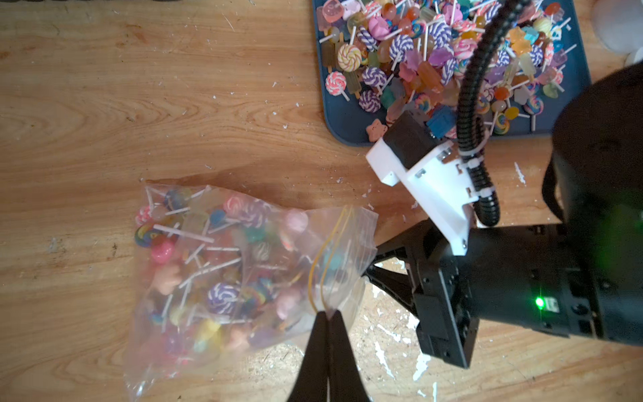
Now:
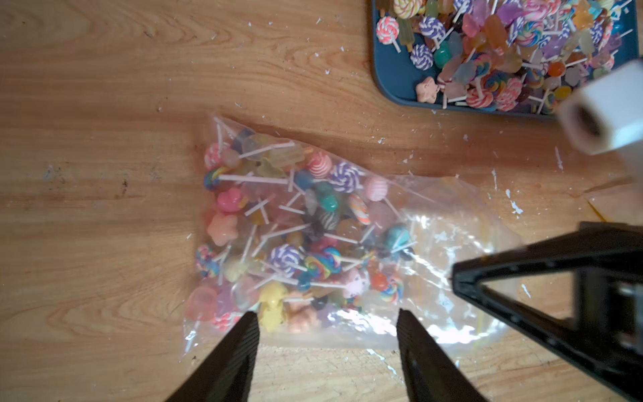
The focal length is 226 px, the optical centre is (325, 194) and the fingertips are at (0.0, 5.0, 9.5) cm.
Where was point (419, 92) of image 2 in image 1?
[369, 134]
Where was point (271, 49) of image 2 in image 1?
[234, 115]
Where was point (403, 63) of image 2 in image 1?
[353, 109]
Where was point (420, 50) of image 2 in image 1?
[367, 95]
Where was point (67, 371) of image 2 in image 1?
out of view
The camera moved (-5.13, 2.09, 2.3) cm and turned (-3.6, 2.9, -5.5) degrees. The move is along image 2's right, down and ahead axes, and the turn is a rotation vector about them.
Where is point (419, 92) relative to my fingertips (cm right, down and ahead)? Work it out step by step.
In image 1: (369, 134)
Lens distortion: small
Without the rotation = (369, 134) rotated by (3.6, -2.9, 5.5) degrees = (364, 123)
Disparity in x = 364 - 419 = -55 px
Pixels from centre = 364 - 325 = 39 px
Depth = (focal length * move right - pixels from centre * move ahead) / disparity = (226 * (-5.13) - 39 * 2.3) / (-55) = (-1159.38 - 89.7) / (-55) = -1249.08 / (-55) = 22.7 cm
Right of the camera ~ 9.5 cm
Down from the camera ~ -9.6 cm
Offset = (right, down, depth) - fingertips = (9.5, -9.6, 22.7) - (0.0, 5.0, 9.5) = (9.5, -14.6, 13.2) cm
Between the fingers? no
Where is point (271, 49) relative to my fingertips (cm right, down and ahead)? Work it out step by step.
In image 1: (234, 115)
Lens distortion: small
Without the rotation = (234, 115) rotated by (3.6, -2.9, 5.5) degrees = (227, 87)
Disparity in x = 227 - 271 = -44 px
Pixels from centre = 227 - 325 = -98 px
Depth = (focal length * move right - pixels from centre * move ahead) / disparity = (226 * (-5.13) - (-98) * 2.3) / (-44) = (-1159.38 - (-225.4)) / (-44) = -933.98 / (-44) = 21.2 cm
Right of the camera ~ -5.1 cm
Down from the camera ~ -12.8 cm
Offset = (right, down, depth) - fingertips = (-5.1, -12.8, 21.2) - (0.0, 5.0, 9.5) = (-5.1, -17.8, 11.7) cm
Between the fingers? no
